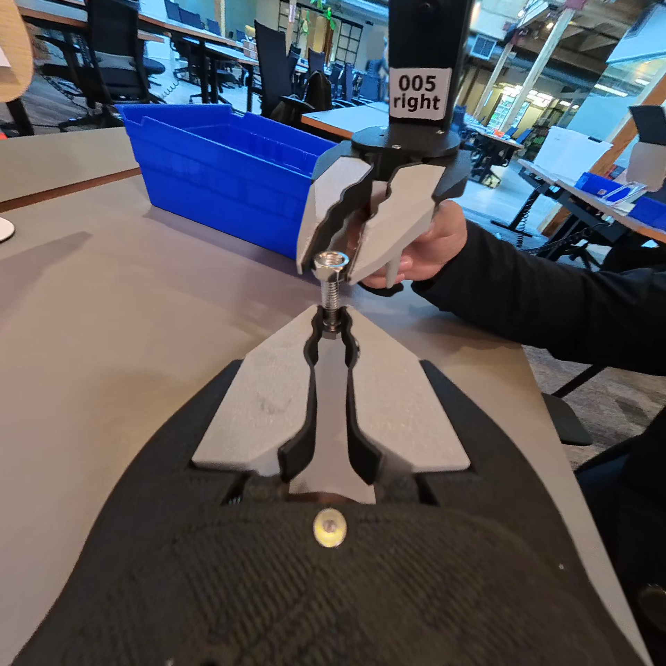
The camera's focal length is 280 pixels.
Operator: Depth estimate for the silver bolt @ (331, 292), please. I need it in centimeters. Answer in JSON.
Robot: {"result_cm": 13.4}
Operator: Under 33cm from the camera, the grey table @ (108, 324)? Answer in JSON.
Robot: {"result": true}
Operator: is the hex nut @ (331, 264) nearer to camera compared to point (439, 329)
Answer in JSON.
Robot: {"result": true}
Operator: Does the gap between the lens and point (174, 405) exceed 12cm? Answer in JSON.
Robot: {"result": true}
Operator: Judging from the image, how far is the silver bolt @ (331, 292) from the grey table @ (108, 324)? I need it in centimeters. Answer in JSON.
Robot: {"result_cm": 19.7}
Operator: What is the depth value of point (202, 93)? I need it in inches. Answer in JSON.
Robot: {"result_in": 134.5}
